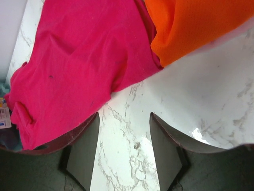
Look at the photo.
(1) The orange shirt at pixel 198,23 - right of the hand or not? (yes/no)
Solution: yes
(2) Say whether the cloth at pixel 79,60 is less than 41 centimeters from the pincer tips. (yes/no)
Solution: yes
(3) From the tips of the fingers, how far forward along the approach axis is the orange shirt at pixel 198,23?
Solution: 0.016 meters in the pointing direction.
